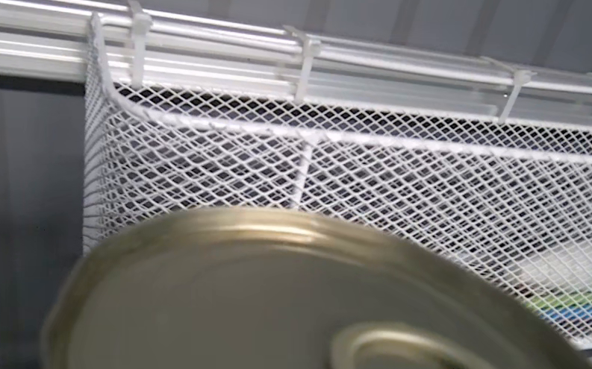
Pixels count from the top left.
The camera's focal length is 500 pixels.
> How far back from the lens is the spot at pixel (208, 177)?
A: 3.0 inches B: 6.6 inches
B
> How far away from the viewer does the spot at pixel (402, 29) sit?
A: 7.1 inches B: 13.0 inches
B
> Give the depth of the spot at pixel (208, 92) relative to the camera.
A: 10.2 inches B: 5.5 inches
A
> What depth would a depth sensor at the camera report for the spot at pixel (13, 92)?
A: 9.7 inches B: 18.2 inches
A
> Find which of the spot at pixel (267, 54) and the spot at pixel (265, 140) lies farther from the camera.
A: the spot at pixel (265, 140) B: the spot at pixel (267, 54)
B
